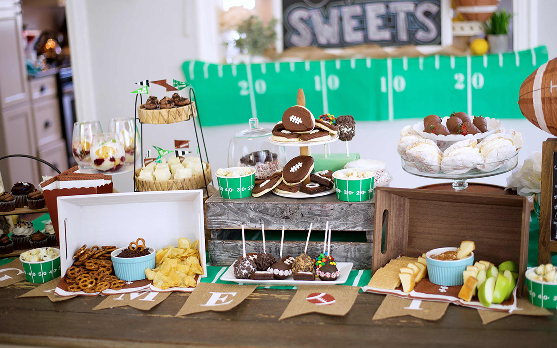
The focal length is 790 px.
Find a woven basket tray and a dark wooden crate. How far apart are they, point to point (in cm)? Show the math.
Woven basket tray: pixel (173, 183), depth ≈ 238.1 cm
Dark wooden crate: pixel (292, 221), depth ≈ 221.1 cm
Gap across the image ≈ 36.9 cm
Depth gap = 238.1 − 221.1 = 17.0 cm
Straight-line distance = √(gap across the image² + depth gap²) = √(36.9² + 17.0²) = 40.6 cm
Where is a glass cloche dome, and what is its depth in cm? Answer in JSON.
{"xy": [256, 151], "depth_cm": 242.7}
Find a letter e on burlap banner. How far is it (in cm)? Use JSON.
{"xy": [215, 298], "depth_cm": 206.3}
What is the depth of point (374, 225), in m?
2.12
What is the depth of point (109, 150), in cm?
252.1
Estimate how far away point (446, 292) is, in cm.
202.0
